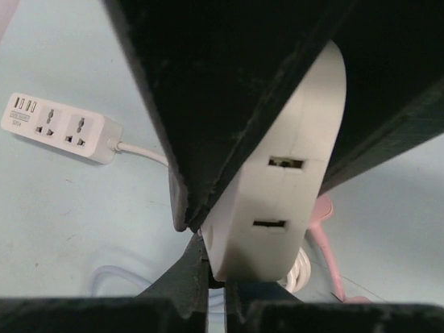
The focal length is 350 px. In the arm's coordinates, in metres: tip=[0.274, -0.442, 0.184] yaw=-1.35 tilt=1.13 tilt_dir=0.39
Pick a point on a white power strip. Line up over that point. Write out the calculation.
White power strip: pixel (60, 125)
Where the gripper would land: (289, 255)
Offset right in the picture ≈ -0.243 m
Offset up in the picture ≈ 0.148 m
Picture right, in the arm's axes = (cos(yaw), sin(yaw)) = (cos(-1.35), sin(-1.35)) = (0.219, -0.976)
Picture up, in the arm's axes = (-sin(yaw), cos(yaw)) = (0.976, 0.219)
Move = offset right × picture right + offset up × picture up = -0.243 × (0.219, -0.976) + 0.148 × (0.976, 0.219) = (0.091, 0.270) m
New position = tip + move = (0.274, -0.442) + (0.091, 0.270) = (0.365, -0.172) m
Distance to move = √(0.091² + 0.270²) = 0.285 m
Already lined up (within 0.02 m)? 0.285 ≥ 0.02, so no
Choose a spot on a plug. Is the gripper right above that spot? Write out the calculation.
Plug: pixel (274, 202)
Where the gripper would land: (289, 255)
Offset right in the picture ≈ 0.041 m, after correcting for the viewing angle (in raw pixels, the point is left of the landing spot)
Offset up in the picture ≈ -0.002 m
Picture right, in the arm's axes = (cos(yaw), sin(yaw)) = (cos(-1.35), sin(-1.35)) = (0.219, -0.976)
Picture up, in the arm's axes = (-sin(yaw), cos(yaw)) = (0.976, 0.219)
Move = offset right × picture right + offset up × picture up = 0.041 × (0.219, -0.976) + (-0.002) × (0.976, 0.219) = (0.007, -0.040) m
New position = tip + move = (0.274, -0.442) + (0.007, -0.040) = (0.281, -0.482) m
Distance to move = √(0.007² + (-0.040)²) = 0.041 m
Lined up (within 0.02 m)? 0.041 ≥ 0.02, so no
